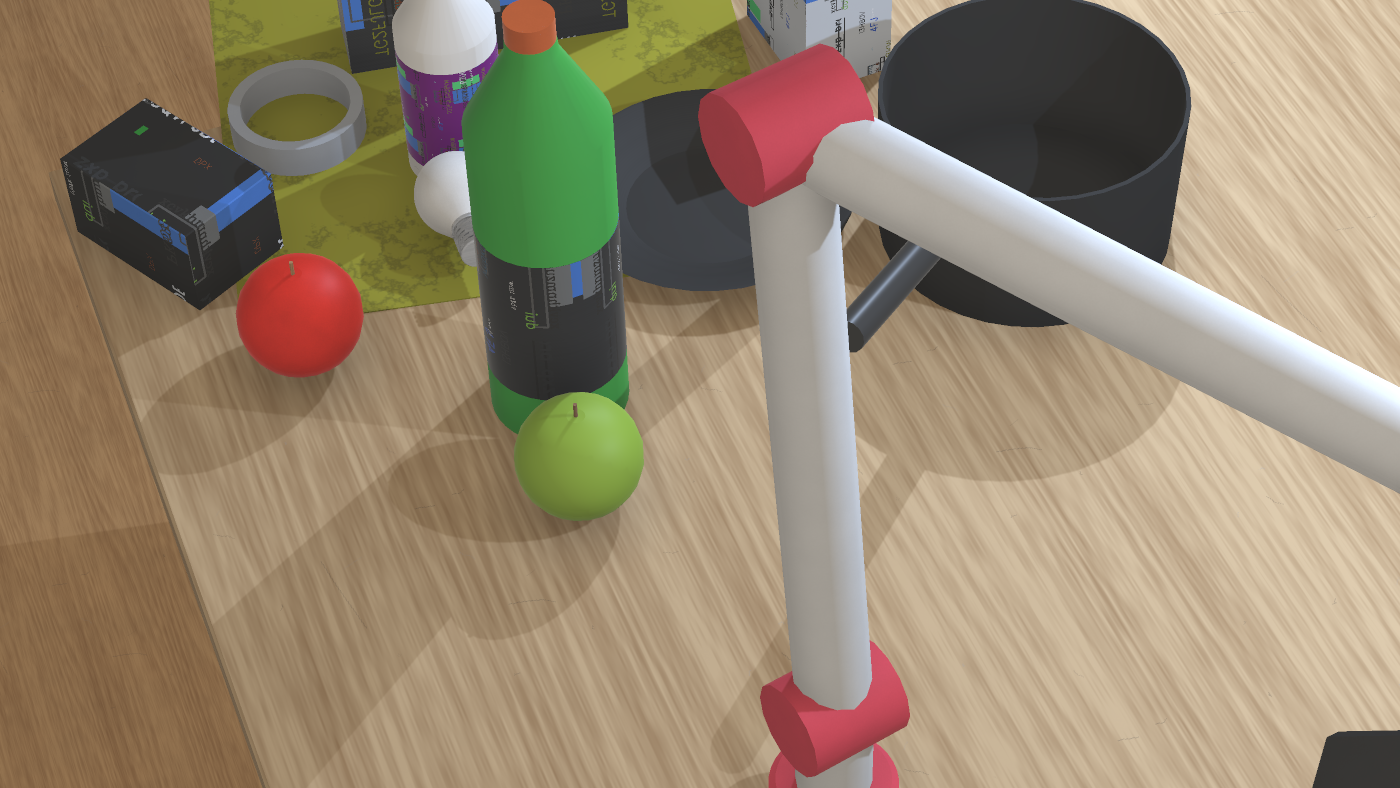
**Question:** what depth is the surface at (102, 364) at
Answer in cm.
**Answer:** Roughly 296 cm.

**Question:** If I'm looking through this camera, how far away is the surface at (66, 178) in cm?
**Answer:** Roughly 200 cm.

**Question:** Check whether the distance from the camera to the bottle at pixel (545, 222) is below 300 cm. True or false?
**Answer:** True.

